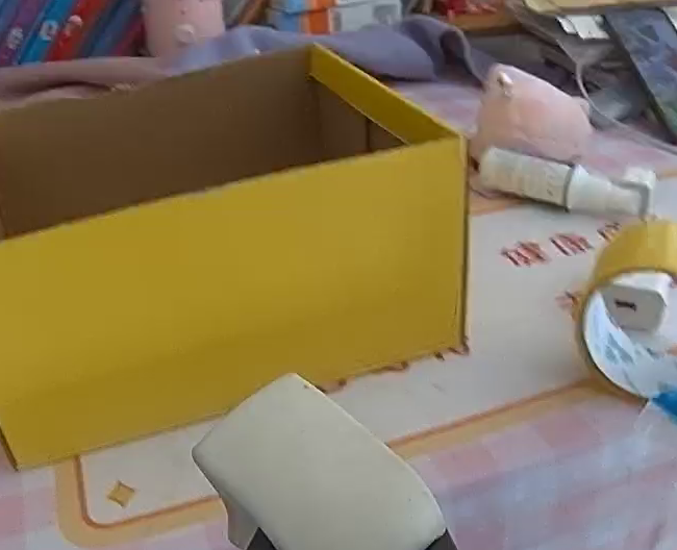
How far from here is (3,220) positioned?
0.484 m

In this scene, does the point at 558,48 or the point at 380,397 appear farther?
the point at 558,48

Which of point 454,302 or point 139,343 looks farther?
point 454,302

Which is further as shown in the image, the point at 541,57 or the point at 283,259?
the point at 541,57

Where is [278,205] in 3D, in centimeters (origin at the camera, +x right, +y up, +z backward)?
(-2.5, 2.9, -32.5)

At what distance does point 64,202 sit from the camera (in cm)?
49.9

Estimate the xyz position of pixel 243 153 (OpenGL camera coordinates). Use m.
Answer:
(-0.065, 0.084, -0.528)

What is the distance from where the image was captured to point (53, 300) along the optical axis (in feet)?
1.013

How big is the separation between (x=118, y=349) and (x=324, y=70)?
0.811 feet

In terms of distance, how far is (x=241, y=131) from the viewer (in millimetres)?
521

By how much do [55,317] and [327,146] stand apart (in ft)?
0.864

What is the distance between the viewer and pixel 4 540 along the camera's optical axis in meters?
0.304

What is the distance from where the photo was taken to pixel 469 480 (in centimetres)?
32.3

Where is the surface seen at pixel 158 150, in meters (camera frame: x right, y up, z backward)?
(-0.120, 0.084, -0.507)

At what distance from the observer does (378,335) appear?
380mm

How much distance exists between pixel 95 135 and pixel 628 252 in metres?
0.337

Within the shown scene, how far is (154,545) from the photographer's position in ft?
0.990

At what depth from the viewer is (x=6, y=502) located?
1.063 ft

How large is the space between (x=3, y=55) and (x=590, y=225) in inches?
25.50

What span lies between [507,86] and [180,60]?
1.037 feet

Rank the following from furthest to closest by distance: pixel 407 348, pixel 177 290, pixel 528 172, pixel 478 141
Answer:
pixel 478 141, pixel 528 172, pixel 407 348, pixel 177 290

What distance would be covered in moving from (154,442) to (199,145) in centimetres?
23.1

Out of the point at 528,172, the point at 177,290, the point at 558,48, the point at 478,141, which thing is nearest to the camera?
the point at 177,290
